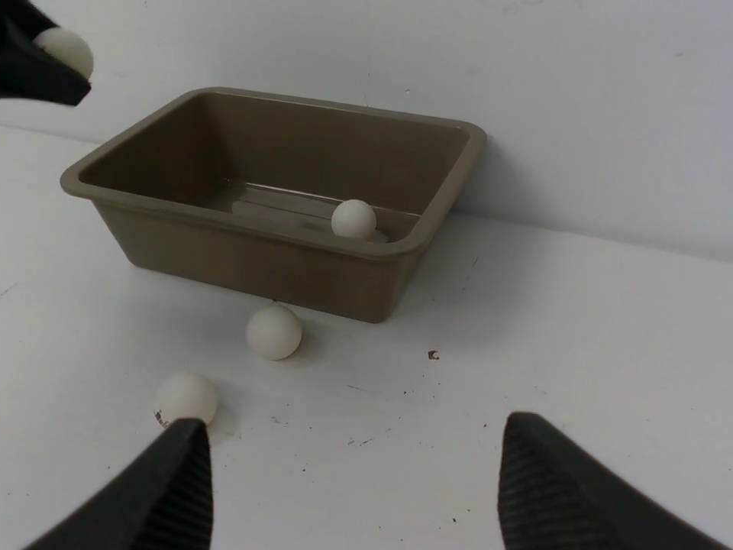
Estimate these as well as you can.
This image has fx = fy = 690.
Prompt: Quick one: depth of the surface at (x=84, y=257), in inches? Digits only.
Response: 24.7

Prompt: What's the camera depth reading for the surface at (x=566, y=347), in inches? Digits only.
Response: 20.8

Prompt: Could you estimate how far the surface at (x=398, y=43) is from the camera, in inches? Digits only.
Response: 24.6

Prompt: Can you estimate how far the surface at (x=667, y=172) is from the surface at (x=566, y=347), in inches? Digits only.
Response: 7.6

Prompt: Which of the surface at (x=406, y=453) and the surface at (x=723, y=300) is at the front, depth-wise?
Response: surface at (x=406, y=453)

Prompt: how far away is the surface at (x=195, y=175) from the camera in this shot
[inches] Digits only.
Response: 27.6

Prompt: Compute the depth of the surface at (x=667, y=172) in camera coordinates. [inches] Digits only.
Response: 23.8

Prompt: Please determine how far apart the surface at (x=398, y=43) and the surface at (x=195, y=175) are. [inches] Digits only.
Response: 9.5

